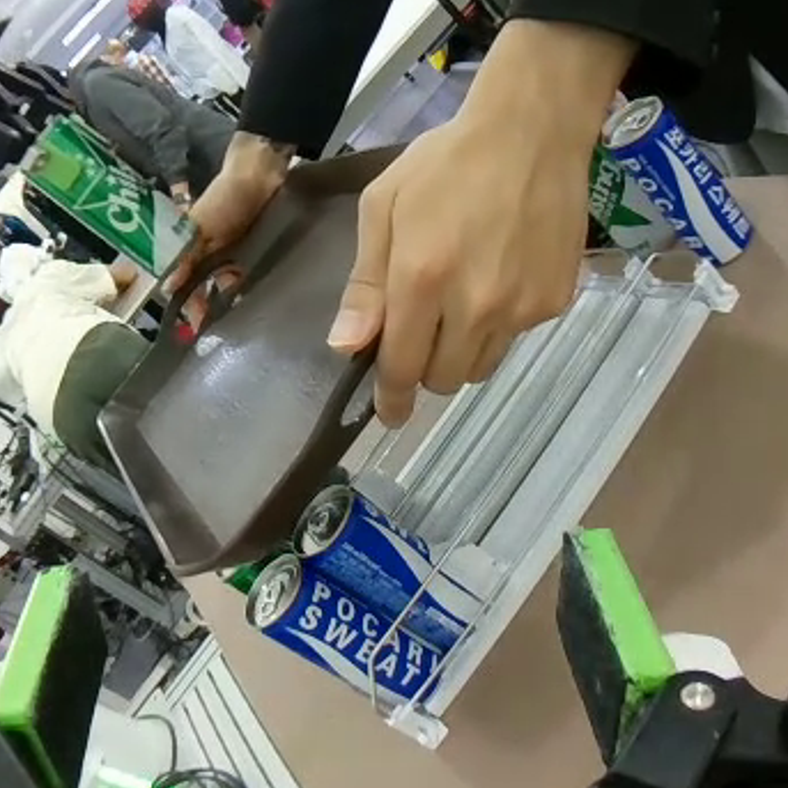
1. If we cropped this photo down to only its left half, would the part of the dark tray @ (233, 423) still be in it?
yes
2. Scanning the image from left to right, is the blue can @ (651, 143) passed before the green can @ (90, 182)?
no
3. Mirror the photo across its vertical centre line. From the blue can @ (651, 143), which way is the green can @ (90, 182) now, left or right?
right
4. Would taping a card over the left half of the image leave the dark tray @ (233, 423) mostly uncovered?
no
